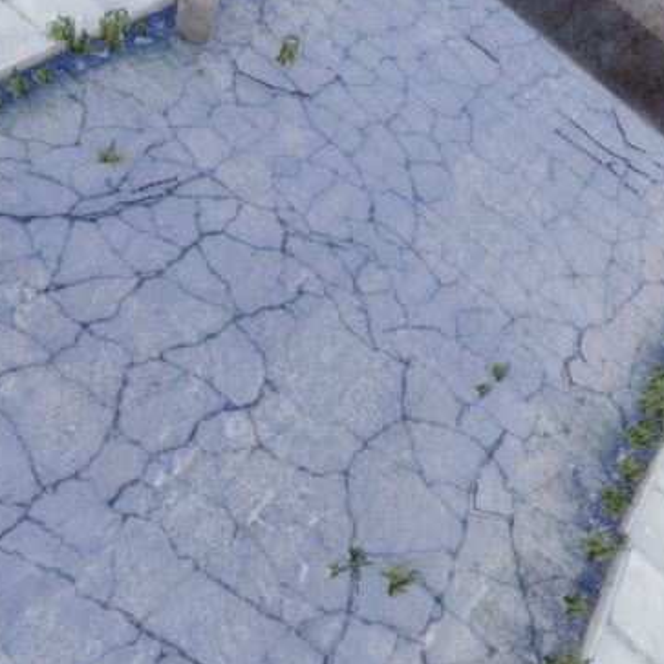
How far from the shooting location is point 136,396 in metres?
5.58

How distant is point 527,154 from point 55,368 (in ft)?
25.7

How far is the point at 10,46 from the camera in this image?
684 centimetres

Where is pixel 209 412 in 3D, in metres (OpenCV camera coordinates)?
(-1.23, 0.80, 5.78)

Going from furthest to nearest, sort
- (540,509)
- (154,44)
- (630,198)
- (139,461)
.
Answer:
(630,198) → (154,44) → (540,509) → (139,461)

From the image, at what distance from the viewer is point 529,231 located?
28.9 ft

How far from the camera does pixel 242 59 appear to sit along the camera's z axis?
26.8 ft

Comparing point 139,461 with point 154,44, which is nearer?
point 139,461

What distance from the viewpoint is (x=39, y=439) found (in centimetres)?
509

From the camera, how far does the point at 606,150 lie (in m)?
10.4

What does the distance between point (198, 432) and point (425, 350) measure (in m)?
2.93

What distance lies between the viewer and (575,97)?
1096cm

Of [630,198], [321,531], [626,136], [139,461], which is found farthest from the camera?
[626,136]

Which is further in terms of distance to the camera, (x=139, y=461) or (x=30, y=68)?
(x=30, y=68)

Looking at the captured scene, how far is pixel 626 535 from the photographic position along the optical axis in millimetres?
6836

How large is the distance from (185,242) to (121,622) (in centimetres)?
385

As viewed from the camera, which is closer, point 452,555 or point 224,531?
point 224,531

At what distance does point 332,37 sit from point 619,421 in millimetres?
7004

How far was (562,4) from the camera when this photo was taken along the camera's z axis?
1.31 m

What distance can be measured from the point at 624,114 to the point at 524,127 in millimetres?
2668

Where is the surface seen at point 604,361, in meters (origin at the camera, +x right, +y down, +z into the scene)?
(3.69, 0.40, 8.12)

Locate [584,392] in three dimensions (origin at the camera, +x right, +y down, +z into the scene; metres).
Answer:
(3.27, 0.78, 7.76)

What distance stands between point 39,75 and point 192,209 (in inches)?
91.4
